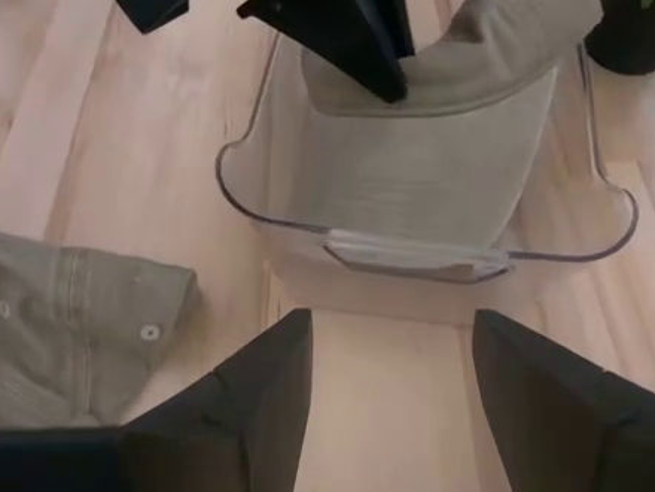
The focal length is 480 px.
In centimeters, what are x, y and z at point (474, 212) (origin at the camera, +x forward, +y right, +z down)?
(22.6, 7.0, -1.6)

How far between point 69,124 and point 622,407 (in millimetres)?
388

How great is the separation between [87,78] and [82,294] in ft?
0.704

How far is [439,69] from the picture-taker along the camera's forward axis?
8.79 inches

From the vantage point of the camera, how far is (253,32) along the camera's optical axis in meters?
0.400

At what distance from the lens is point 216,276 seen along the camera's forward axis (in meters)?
0.295

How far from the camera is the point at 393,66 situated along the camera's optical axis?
214 millimetres

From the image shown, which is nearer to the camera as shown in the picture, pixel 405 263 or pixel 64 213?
pixel 405 263

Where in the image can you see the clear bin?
(430, 230)

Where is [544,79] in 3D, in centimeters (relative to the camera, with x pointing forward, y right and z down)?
(24.0, 11.0, -8.5)

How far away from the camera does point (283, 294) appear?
11.34 inches

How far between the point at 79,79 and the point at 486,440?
37.9 cm

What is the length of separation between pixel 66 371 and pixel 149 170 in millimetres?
139

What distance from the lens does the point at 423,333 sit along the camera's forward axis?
10.72 inches

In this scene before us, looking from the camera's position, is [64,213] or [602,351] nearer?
[602,351]

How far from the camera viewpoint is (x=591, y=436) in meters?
0.061

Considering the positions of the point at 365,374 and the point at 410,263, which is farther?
the point at 365,374

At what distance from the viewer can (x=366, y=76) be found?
0.215m
